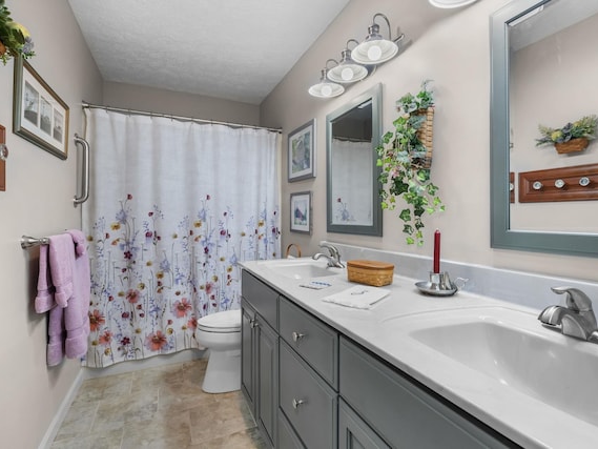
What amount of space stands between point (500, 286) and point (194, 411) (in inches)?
71.1

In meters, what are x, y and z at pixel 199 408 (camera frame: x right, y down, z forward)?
(-0.60, 1.11, 1.92)

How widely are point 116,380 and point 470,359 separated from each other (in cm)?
242

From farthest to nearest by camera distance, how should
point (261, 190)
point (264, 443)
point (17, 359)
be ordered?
point (261, 190) > point (264, 443) > point (17, 359)

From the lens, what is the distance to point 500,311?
2.95 feet

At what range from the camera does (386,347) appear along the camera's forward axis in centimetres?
66

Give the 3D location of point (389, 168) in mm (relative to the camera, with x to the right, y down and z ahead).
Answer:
(395, -243, 1355)

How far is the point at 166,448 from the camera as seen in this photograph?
1.59 m

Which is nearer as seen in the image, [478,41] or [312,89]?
[478,41]

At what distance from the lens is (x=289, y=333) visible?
1.18 m

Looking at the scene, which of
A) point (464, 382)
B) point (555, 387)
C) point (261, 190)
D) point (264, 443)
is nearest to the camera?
point (464, 382)

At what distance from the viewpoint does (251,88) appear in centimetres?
302

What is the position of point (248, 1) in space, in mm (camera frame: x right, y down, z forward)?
(-288, -1284, 1819)

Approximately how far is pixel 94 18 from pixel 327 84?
61.0 inches

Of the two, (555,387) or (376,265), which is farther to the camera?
(376,265)

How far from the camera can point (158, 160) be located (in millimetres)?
2441

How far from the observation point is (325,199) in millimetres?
2128

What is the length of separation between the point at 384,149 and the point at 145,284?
6.54 feet

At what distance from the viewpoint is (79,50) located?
6.91 ft

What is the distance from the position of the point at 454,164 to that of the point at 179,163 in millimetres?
2031

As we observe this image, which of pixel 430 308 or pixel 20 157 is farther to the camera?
pixel 20 157

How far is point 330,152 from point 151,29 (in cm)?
145

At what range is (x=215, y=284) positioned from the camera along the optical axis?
2610mm
